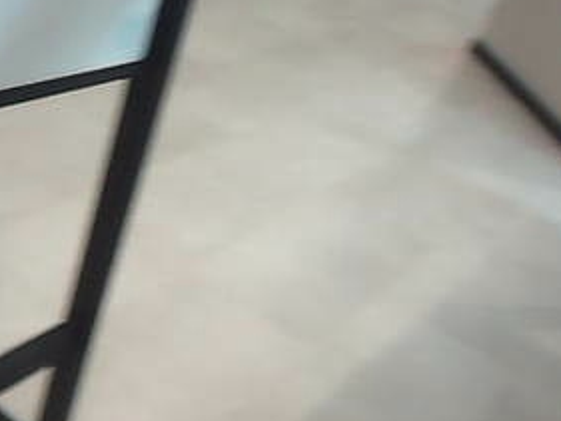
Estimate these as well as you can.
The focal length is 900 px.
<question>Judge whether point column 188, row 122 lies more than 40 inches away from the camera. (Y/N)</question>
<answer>Y.</answer>
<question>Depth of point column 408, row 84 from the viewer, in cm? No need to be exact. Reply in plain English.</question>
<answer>Point column 408, row 84 has a depth from the camera of 316 centimetres.</answer>
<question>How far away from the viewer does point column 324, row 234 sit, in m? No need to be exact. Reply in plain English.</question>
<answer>Relative to the camera, point column 324, row 234 sits at a depth of 2.11 metres.</answer>
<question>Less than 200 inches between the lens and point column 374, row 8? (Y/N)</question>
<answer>Y.</answer>
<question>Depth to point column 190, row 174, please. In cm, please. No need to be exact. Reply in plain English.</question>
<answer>Looking through the camera, point column 190, row 174 is about 216 centimetres away.</answer>
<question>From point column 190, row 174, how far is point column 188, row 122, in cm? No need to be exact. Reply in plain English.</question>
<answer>The segment joining point column 190, row 174 and point column 188, row 122 has a length of 29 centimetres.</answer>
